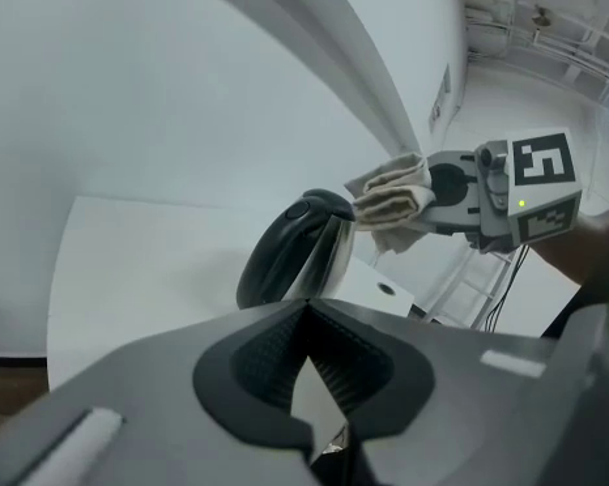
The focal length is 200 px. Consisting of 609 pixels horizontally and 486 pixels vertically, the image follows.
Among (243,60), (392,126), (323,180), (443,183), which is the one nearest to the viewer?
(443,183)

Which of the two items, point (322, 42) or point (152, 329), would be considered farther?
point (322, 42)

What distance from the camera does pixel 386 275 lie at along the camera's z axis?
222.0cm

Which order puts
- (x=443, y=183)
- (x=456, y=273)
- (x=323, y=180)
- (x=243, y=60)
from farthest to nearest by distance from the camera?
1. (x=456, y=273)
2. (x=323, y=180)
3. (x=243, y=60)
4. (x=443, y=183)

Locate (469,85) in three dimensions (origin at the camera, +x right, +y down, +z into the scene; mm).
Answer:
(1858, -1664, 1340)

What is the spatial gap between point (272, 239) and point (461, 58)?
2.39m

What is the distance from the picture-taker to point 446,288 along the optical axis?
186.3cm

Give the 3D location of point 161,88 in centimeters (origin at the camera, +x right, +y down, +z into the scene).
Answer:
(-32.2, -32.4, 29.5)

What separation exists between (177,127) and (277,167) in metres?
0.36

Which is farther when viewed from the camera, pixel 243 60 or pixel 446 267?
pixel 446 267

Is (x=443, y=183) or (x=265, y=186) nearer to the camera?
(x=443, y=183)

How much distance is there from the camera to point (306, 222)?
0.746 feet

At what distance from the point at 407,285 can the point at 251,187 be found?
82.47 inches

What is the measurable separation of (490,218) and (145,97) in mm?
610

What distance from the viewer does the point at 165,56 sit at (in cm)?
25.4

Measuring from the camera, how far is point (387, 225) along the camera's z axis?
185mm

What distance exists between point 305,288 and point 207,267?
0.20m

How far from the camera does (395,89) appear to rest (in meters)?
0.62

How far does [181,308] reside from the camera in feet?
0.85

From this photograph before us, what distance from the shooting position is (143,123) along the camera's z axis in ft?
1.04

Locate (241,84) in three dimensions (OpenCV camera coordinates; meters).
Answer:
(-0.172, -0.408, 0.401)

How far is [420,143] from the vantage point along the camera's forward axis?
1143mm

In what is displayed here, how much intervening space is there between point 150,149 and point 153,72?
6.96 inches
